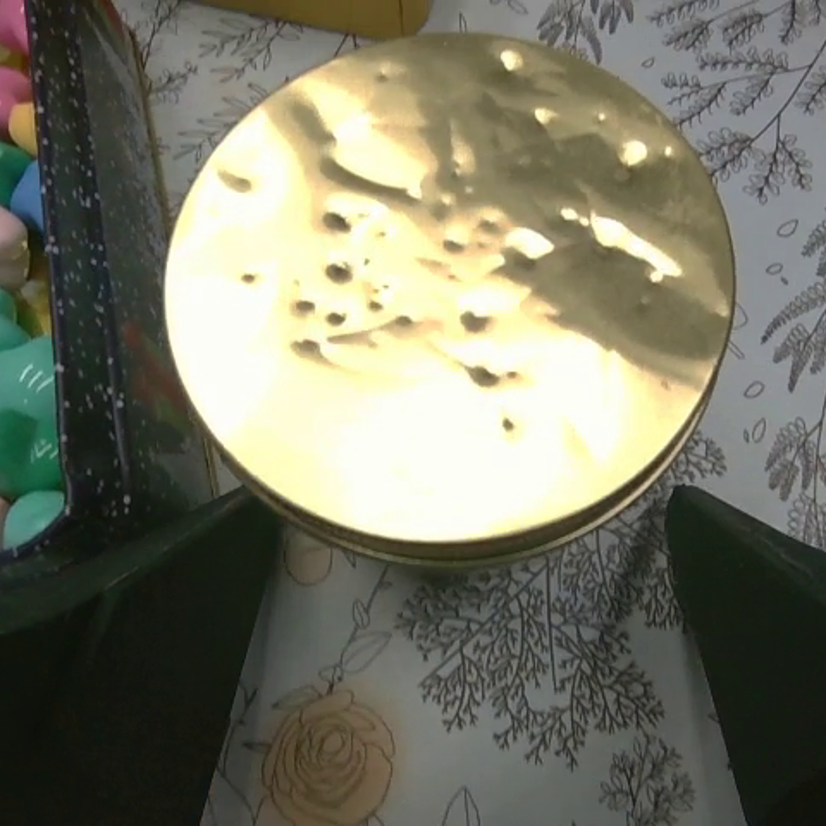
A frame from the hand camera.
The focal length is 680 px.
A gripper closing on the gold tin near (451, 258) needs an opening of about 8.1 centimetres.
Relative to the camera, the gold tin near (451, 258) sits at a depth of 9.6 centimetres.
